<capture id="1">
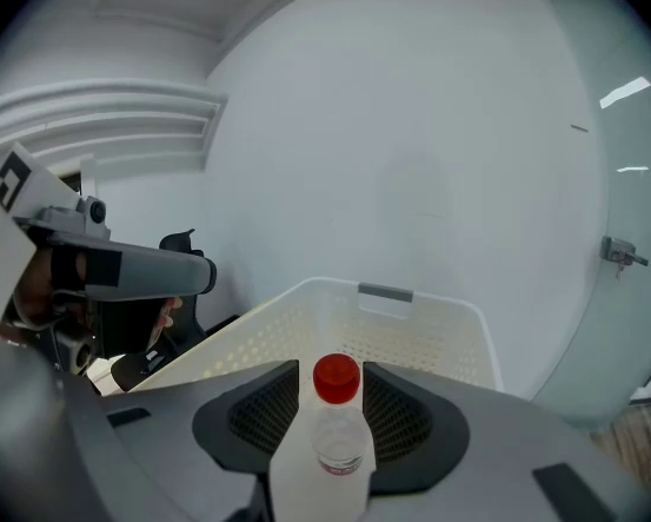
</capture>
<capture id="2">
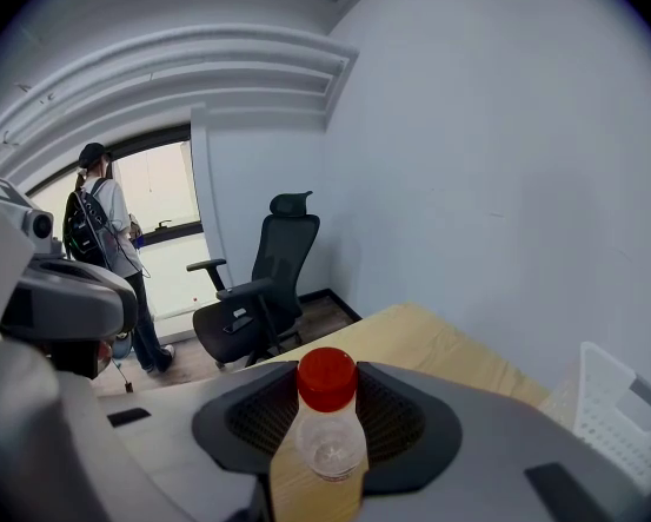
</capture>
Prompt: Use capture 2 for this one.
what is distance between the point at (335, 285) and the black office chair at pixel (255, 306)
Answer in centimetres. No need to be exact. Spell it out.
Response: One hundred six centimetres.

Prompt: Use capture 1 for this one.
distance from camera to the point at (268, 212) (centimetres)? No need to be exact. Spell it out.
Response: One hundred seven centimetres.

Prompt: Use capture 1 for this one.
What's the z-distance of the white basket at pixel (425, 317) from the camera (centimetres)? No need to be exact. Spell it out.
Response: Twenty-two centimetres.

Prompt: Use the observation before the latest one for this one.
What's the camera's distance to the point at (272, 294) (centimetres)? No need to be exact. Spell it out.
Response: One hundred twenty-nine centimetres.

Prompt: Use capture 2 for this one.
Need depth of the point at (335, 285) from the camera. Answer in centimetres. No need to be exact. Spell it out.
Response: One hundred seventy-three centimetres.

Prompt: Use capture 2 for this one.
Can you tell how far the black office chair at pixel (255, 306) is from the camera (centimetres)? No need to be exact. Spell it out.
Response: Seventy-six centimetres.

